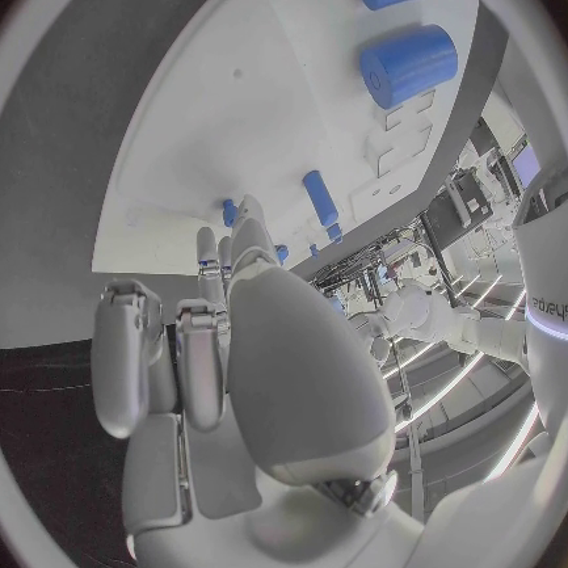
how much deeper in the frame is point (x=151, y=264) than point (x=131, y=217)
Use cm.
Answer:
6.4
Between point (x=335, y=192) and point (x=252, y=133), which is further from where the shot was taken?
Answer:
point (x=335, y=192)
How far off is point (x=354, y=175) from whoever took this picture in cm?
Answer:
18.9
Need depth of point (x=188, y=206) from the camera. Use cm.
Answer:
12.8
